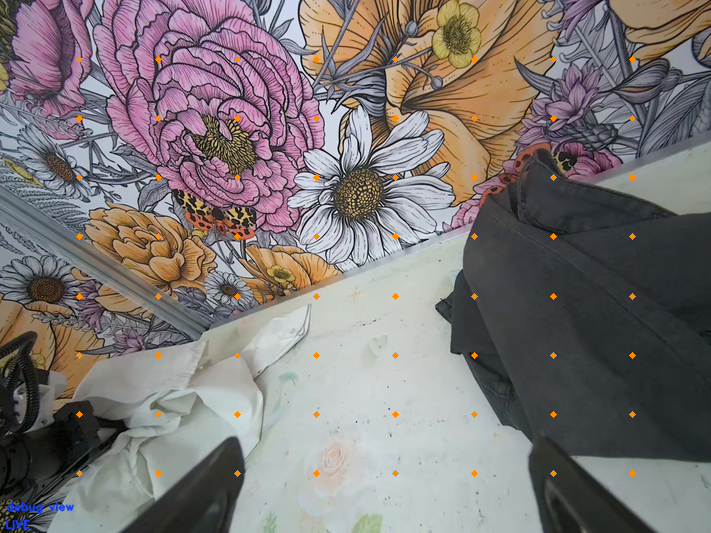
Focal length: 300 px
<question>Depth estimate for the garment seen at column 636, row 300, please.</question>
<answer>Its depth is about 9.2 inches.</answer>
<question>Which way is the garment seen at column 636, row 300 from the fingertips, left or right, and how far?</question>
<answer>It's 7.9 inches to the right.</answer>
